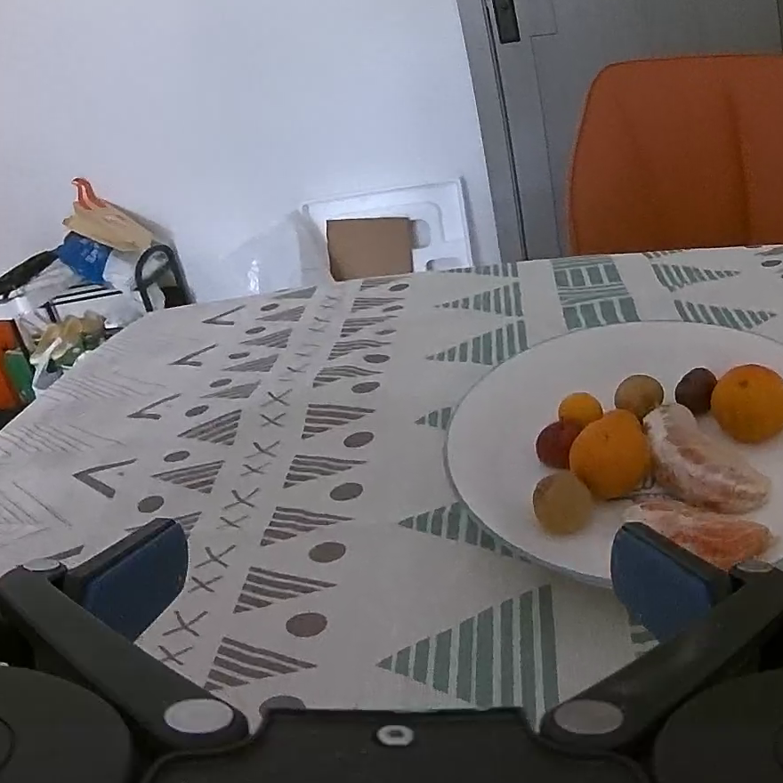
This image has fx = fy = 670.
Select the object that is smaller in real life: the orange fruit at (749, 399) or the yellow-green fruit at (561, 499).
yellow-green fruit
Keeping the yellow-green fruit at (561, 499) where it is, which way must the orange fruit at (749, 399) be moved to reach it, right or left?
left
